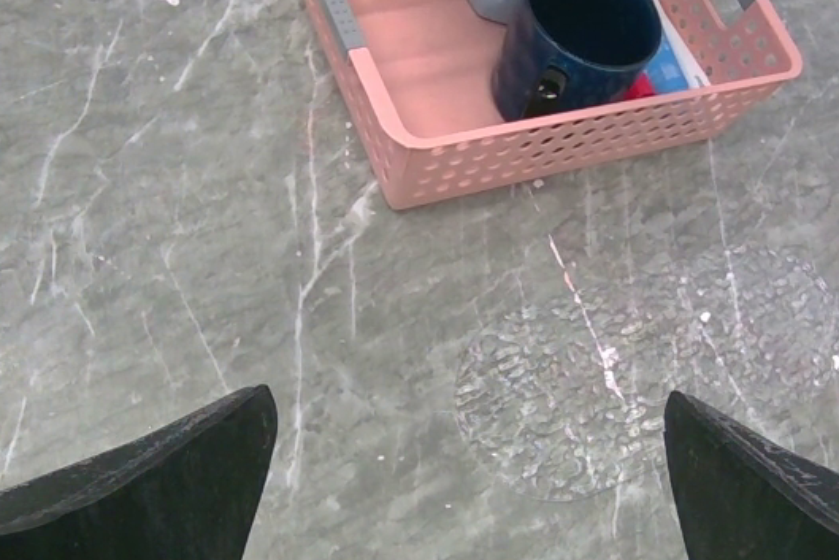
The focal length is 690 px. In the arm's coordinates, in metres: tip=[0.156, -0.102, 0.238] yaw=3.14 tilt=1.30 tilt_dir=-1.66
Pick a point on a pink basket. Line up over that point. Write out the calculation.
Pink basket: pixel (409, 43)
Spot straight below the gripper: (347, 522)
Error right in the image ≈ 0.011 m
Error up in the image ≈ 0.313 m
Image right, in the arm's axes = (cos(yaw), sin(yaw)) = (cos(3.14), sin(3.14)) = (-1.000, 0.002)
Image up, in the arm's axes = (-sin(yaw), cos(yaw)) = (-0.002, -1.000)
Move = error right × image right + error up × image up = 0.011 × (-1.000, 0.002) + 0.313 × (-0.002, -1.000) = (-0.012, -0.313) m
New position = tip + move = (0.156, -0.102) + (-0.012, -0.313) = (0.144, -0.415) m
Distance to move = √((-0.012)² + (-0.313)²) = 0.313 m
Already lined up (within 0.02 m)? 0.313 ≥ 0.02, so no
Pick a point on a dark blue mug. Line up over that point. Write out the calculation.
Dark blue mug: pixel (582, 30)
Spot straight below the gripper: (347, 522)
Error right in the image ≈ 0.118 m
Error up in the image ≈ 0.313 m
Image right, in the arm's axes = (cos(yaw), sin(yaw)) = (cos(3.14), sin(3.14)) = (-1.000, 0.002)
Image up, in the arm's axes = (-sin(yaw), cos(yaw)) = (-0.002, -1.000)
Move = error right × image right + error up × image up = 0.118 × (-1.000, 0.002) + 0.313 × (-0.002, -1.000) = (-0.119, -0.313) m
New position = tip + move = (0.156, -0.102) + (-0.119, -0.313) = (0.037, -0.415) m
Distance to move = √((-0.119)² + (-0.313)²) = 0.335 m
Already lined up (within 0.02 m)? 0.335 ≥ 0.02, so no
